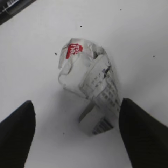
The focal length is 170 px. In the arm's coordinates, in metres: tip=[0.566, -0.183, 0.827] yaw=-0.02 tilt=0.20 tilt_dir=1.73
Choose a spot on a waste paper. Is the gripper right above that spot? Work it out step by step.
Waste paper: pixel (89, 80)
Going straight down, the gripper lands at: (78, 92)
Gap right in the picture: about 0.011 m
Gap up in the picture: about 0.013 m
Picture right, in the arm's axes = (cos(yaw), sin(yaw)) = (cos(-0.02), sin(-0.02)) = (1.000, -0.020)
Picture up, in the arm's axes = (-sin(yaw), cos(yaw)) = (0.020, 1.000)
Move = gap right * picture right + gap up * picture up = 0.011 * (1.000, -0.020) + 0.013 * (0.020, 1.000) = (0.011, 0.013) m
New position = tip + move = (0.566, -0.183) + (0.011, 0.013) = (0.577, -0.170) m
Length of the move = sqrt(0.011^2 + 0.013^2) = 0.017 m
Lined up (within 0.02 m)? 0.017 < 0.02, so yes
